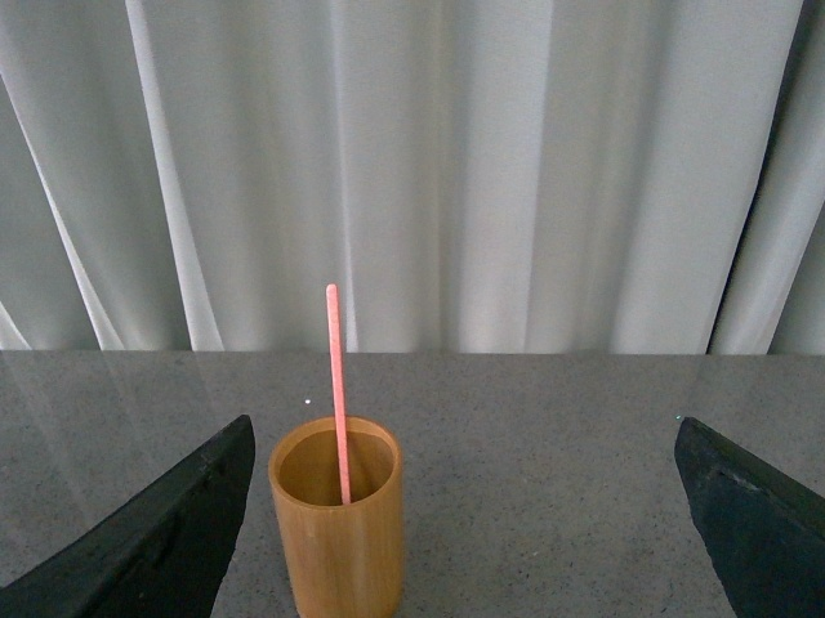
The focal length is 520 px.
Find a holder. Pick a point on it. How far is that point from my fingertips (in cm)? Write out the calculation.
Where the fingertips would meet: at (453, 430), depth ≈ 10.0 cm
Holder: at (338, 528), depth ≈ 28.8 cm
Ahead = object depth − fingertip depth = 28.8 − 10.0 = 18.8 cm
Right of the fingertips ≈ -5.0 cm
Down from the fingertips ≈ 9.8 cm
Distance = √(ahead² + right² + down²) = √(18.8² + (-5.0)² + 9.8²) = 21.8 cm
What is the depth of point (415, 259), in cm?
59.2
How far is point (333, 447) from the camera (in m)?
0.351
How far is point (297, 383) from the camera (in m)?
0.597
